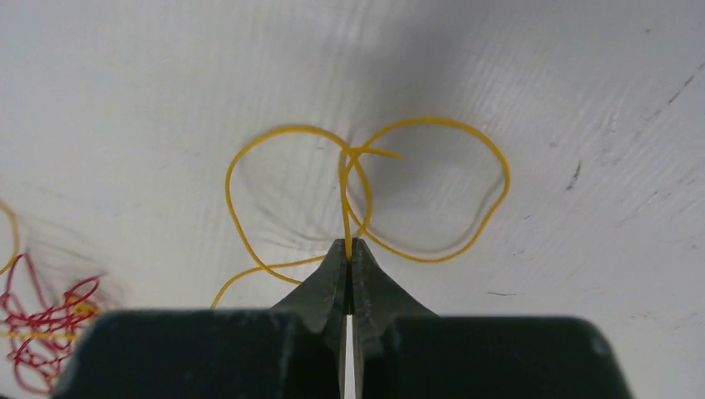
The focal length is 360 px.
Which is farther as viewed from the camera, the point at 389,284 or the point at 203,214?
the point at 203,214

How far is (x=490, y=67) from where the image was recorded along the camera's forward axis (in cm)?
13.0

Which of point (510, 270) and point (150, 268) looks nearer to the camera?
point (510, 270)

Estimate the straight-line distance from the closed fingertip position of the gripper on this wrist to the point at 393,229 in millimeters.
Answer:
33

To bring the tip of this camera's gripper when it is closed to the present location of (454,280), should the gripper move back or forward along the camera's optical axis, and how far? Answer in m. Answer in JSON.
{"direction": "forward", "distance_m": 0.035}

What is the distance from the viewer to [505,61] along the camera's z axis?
0.421 ft

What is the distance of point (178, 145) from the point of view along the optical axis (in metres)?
0.17

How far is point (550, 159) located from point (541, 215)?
1.06 inches

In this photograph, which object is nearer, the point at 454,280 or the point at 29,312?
the point at 454,280

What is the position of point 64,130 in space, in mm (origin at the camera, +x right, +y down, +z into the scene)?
(-145, -36, 178)

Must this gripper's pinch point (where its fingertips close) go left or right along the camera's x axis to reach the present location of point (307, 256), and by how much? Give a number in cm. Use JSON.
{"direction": "left", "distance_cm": 2.3}

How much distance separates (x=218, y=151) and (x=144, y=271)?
0.11 m

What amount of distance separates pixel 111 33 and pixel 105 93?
0.03m

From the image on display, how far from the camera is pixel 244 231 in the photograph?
7.53 inches

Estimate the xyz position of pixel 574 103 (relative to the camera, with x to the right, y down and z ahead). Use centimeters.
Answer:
(8.2, -3.7, 13.2)

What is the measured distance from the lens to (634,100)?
0.13 meters

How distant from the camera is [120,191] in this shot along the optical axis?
0.19 metres

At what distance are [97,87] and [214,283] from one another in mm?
120

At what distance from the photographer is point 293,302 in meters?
0.08

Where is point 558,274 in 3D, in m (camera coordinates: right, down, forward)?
(0.099, 0.035, 0.171)

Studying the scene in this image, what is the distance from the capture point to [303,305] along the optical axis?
7.9 cm

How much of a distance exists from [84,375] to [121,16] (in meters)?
0.16

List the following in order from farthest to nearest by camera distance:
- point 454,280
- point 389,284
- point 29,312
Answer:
point 29,312, point 454,280, point 389,284

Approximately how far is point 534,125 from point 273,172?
0.11m

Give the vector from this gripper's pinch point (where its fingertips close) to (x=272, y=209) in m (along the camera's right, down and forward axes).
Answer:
(-0.039, -0.015, 0.031)

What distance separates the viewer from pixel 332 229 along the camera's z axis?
181 millimetres

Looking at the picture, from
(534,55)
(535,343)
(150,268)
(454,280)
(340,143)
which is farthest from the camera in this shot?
(150,268)
